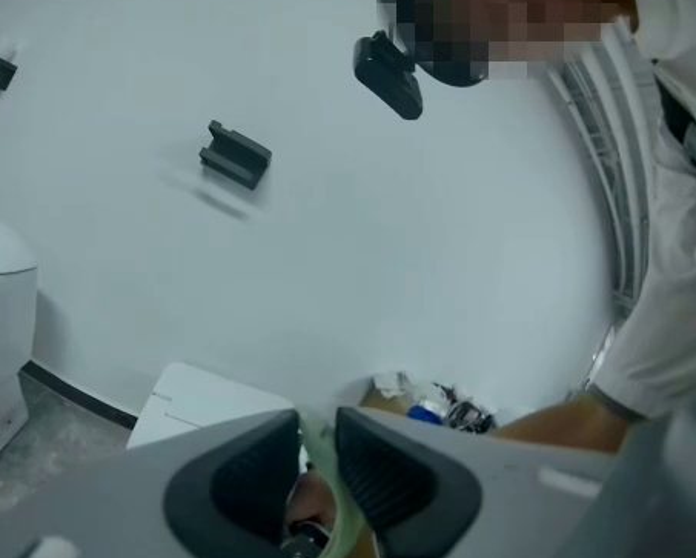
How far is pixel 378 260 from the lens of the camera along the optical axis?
0.77 meters

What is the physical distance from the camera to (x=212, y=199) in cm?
56.7

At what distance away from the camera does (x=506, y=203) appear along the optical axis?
913mm

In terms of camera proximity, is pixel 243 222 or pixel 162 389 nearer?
pixel 162 389

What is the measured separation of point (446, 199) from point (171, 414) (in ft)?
3.40

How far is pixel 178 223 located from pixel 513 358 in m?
1.74

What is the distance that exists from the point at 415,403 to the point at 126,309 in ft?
3.45

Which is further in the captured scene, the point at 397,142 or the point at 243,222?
the point at 397,142

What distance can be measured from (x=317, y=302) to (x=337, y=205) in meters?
0.31

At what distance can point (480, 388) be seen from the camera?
3.829 feet

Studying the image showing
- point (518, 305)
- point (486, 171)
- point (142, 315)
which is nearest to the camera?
point (142, 315)

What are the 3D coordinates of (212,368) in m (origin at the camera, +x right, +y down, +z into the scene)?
(-0.457, 0.305, 0.671)

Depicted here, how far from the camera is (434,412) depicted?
0.73 meters

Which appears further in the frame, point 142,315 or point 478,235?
point 478,235

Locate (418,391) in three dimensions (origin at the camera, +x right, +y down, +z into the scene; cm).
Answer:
(29.1, 44.1, 85.9)

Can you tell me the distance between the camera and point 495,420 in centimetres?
63.5

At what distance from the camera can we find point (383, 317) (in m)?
0.83

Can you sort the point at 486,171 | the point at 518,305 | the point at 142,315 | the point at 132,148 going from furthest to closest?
the point at 518,305 > the point at 486,171 > the point at 142,315 > the point at 132,148

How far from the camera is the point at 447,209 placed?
2.675ft

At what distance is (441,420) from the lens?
0.69 m

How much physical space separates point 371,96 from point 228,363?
0.99 metres

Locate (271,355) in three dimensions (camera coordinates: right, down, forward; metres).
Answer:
(-0.259, 0.263, 0.732)

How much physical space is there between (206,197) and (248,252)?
0.655ft
